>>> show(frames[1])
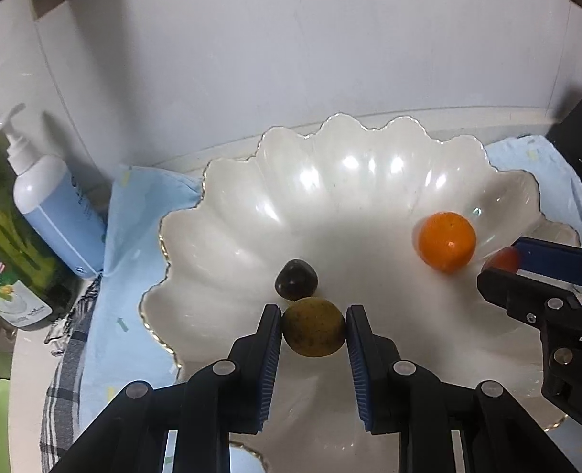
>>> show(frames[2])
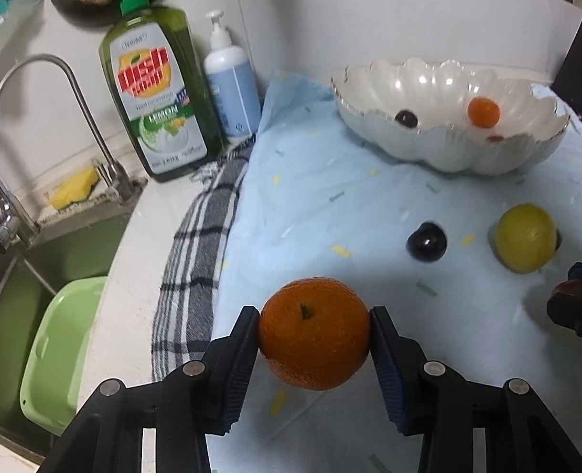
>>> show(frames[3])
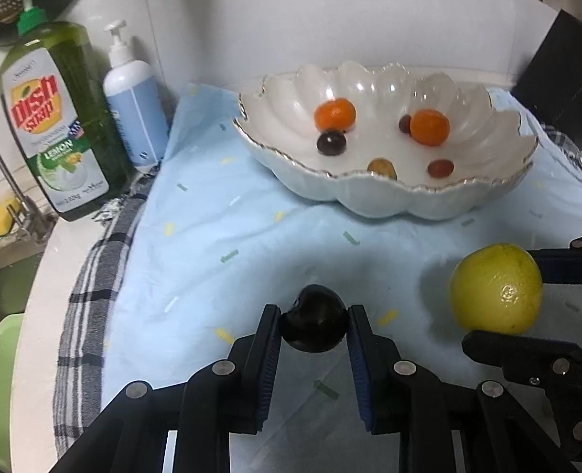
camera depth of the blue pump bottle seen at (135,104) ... 0.255 m
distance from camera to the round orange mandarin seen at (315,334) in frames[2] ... 0.096 m
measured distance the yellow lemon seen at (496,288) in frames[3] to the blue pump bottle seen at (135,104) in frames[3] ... 0.334 m
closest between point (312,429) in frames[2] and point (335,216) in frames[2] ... point (312,429) in frames[2]
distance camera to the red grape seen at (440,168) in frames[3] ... 0.238 m
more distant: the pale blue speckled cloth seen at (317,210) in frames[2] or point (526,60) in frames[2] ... point (526,60) in frames[2]
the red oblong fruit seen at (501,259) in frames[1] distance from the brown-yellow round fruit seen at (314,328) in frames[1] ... 0.101 m
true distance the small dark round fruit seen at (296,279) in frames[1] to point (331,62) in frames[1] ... 0.183 m
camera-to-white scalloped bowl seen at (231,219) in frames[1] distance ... 0.224 m
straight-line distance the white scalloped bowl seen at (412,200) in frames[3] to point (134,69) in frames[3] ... 0.293 m
